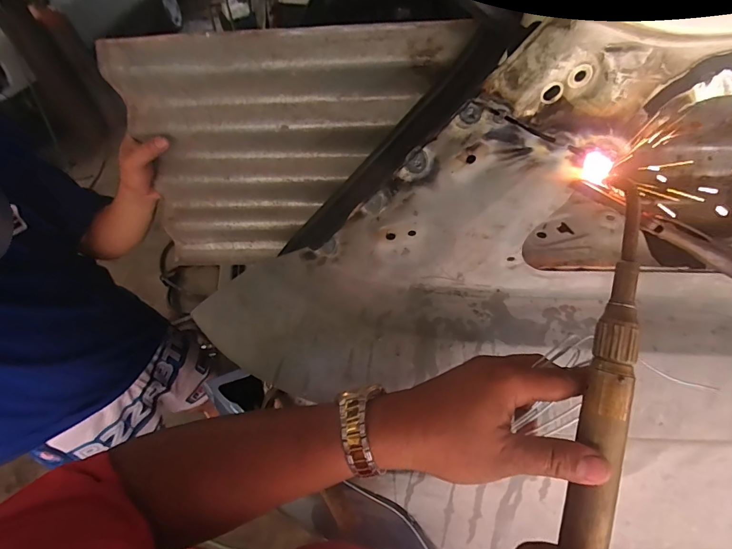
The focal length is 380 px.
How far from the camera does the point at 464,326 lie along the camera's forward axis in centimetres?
38.8

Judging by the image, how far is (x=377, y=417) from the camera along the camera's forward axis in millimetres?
266

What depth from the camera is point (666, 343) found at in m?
0.373

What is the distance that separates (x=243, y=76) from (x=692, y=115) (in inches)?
20.10

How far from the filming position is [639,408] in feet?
1.281

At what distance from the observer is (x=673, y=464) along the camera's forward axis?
0.444 metres

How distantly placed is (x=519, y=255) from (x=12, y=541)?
41.5 cm

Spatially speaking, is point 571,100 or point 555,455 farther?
point 571,100

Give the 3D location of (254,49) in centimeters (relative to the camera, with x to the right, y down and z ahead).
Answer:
(-12.7, -25.8, 43.3)

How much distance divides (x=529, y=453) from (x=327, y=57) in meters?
0.430

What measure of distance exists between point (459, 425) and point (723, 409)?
328mm

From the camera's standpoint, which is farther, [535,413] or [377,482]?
[377,482]

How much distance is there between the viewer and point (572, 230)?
1.444 ft

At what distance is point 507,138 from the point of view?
331 millimetres

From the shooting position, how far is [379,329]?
0.397 m

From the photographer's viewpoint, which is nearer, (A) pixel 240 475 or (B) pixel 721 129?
(A) pixel 240 475

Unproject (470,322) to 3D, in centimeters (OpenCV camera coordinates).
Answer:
(10.8, 5.0, 38.9)

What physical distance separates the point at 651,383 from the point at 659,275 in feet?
0.355

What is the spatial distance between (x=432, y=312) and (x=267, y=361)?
0.197m

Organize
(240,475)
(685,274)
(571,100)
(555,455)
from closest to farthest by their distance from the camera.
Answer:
(555,455), (240,475), (571,100), (685,274)

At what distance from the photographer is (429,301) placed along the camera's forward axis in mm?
397

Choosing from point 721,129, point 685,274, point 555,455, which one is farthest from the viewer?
point 721,129

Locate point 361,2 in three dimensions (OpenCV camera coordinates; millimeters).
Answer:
(-14, -822, 1141)
